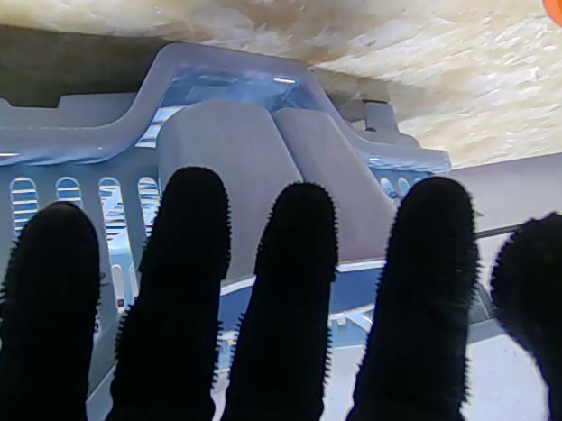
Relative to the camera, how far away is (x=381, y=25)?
11.92 inches

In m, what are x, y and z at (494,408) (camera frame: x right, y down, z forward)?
(0.282, 0.263, 0.664)

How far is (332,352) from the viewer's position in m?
0.599

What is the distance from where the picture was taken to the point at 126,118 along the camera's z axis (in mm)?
242

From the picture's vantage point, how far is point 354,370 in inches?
23.74

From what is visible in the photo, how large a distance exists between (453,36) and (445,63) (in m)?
0.037

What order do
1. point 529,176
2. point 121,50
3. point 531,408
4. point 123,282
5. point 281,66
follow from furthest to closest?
point 529,176
point 531,408
point 281,66
point 121,50
point 123,282

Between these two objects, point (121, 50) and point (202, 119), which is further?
point (121, 50)

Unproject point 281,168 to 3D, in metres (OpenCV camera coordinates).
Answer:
(-0.001, -0.019, 0.227)

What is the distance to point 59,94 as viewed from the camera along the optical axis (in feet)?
0.956

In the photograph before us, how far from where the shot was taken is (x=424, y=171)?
387 mm

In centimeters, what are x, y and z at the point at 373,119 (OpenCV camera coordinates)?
(7.2, -7.3, 40.1)

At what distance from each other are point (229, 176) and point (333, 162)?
0.197ft

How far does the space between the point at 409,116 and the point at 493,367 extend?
400mm

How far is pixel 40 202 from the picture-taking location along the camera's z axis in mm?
224

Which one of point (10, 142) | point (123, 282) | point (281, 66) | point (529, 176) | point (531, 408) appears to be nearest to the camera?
point (10, 142)

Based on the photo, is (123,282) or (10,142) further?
(123,282)

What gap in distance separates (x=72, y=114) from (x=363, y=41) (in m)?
0.182

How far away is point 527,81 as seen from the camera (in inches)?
17.43

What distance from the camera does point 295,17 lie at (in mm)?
277

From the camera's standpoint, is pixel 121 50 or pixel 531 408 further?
pixel 531 408

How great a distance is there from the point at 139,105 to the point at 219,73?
0.181 feet

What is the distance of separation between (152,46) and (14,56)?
72mm
